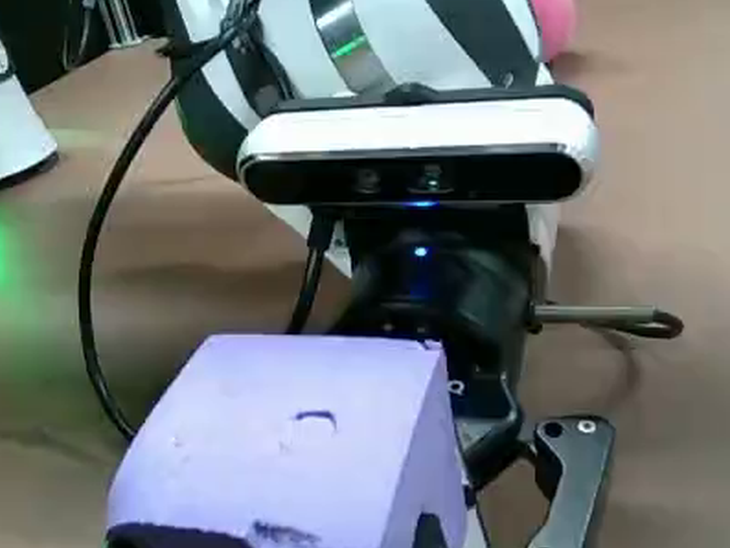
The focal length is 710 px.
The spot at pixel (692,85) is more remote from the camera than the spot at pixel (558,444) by 16 inches.
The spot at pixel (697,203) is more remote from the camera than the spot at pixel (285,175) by 8 inches.
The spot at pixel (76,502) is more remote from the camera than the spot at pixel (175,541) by 7 inches.
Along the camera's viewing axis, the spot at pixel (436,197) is 9 inches out.
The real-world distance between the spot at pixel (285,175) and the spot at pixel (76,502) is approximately 7 inches.
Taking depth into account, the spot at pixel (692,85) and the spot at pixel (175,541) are 25 inches apart.
